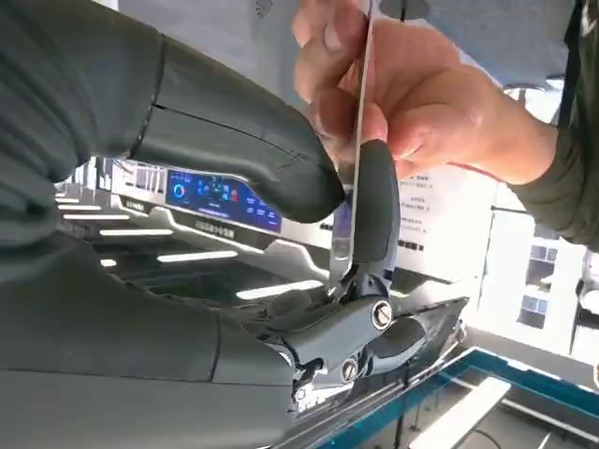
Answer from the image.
(1) Camera distance of the spot at 407,298 (m)?
Solution: 4.63
(2) the spot at 511,35 or the spot at 472,225 nearer to camera
Solution: spot at 511,35
(3) Does the camera see the spot at 436,281 from a shorter distance than the spot at 482,32? Answer yes or no.
Solution: No.
